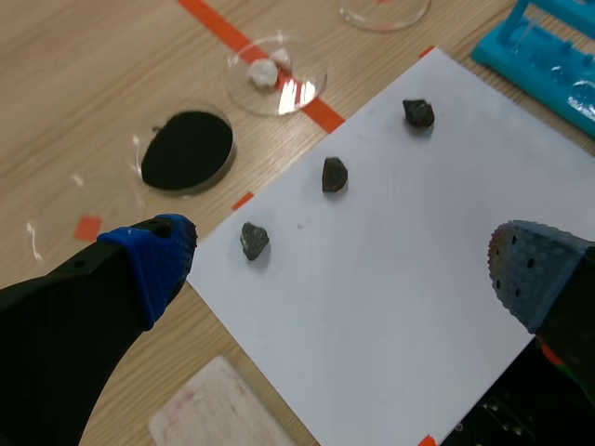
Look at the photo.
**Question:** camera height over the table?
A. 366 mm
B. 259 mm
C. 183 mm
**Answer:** B

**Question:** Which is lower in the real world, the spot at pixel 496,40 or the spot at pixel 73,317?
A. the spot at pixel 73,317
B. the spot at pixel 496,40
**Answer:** B

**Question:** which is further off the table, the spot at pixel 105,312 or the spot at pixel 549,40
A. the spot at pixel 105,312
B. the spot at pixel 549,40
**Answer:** A

